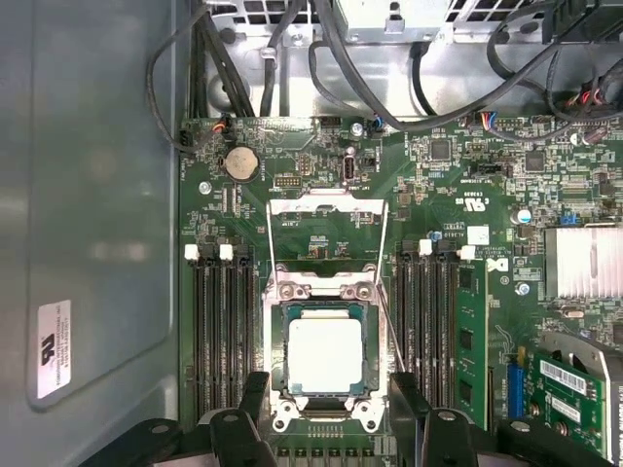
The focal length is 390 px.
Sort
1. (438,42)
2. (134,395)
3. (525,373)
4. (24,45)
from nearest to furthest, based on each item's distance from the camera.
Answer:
(24,45), (134,395), (525,373), (438,42)

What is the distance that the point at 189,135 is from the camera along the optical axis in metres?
0.24

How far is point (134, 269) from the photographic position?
188mm

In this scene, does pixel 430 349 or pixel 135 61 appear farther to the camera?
pixel 430 349

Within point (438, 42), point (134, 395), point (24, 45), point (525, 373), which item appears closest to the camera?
point (24, 45)

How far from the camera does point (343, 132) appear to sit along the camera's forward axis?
0.787ft

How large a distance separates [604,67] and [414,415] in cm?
24.3

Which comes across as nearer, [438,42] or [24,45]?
[24,45]

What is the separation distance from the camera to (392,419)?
13.8 cm

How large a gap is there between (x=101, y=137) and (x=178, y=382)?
155 mm

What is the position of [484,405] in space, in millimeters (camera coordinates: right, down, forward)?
(92, 88, 201)

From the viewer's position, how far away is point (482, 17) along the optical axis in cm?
24.1

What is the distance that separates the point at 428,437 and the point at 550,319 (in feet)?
0.59

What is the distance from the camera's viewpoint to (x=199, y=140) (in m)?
0.24

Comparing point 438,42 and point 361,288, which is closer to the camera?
point 361,288

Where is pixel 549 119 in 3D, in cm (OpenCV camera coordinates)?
(14.9, -7.4, 23.7)

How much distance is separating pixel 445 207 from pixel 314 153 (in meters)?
0.09

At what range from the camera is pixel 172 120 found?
0.23 metres

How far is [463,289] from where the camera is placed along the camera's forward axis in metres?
0.22

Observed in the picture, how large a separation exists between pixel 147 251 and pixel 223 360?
83 millimetres

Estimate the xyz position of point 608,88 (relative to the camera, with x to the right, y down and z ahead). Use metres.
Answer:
(0.190, -0.095, 0.242)

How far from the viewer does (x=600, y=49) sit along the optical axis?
0.23 meters
